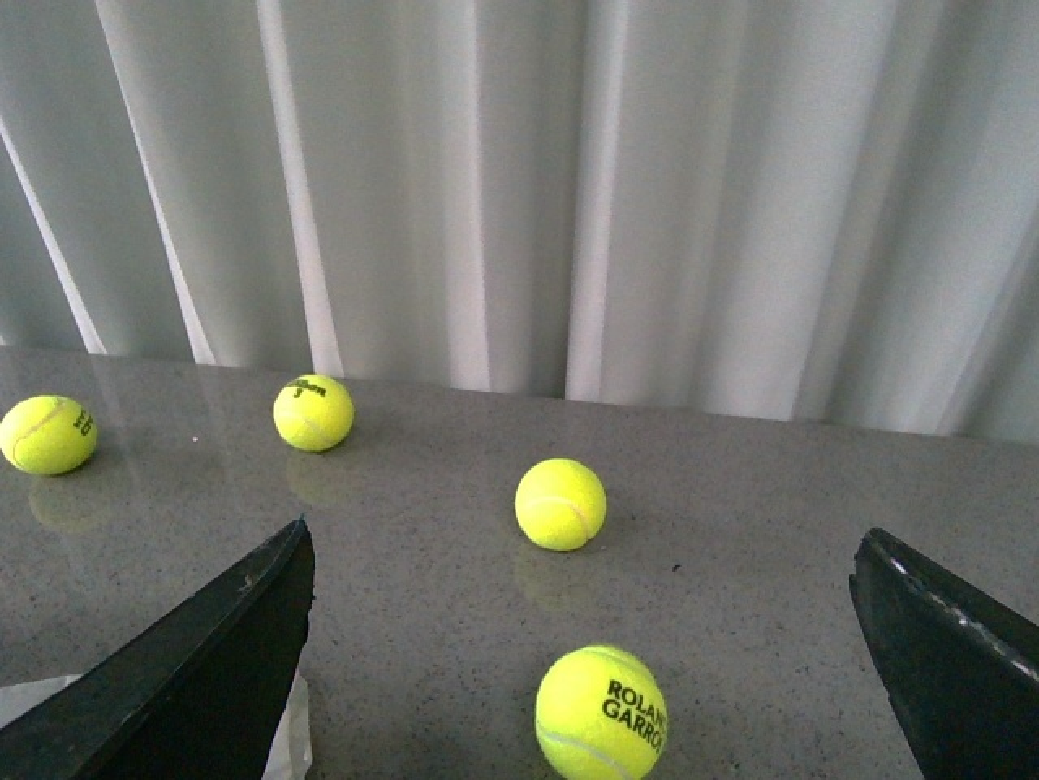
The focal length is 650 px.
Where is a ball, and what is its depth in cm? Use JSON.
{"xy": [601, 722], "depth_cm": 29.9}
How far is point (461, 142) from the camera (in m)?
0.557
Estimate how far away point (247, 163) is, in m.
0.620
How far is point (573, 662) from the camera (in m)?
0.327
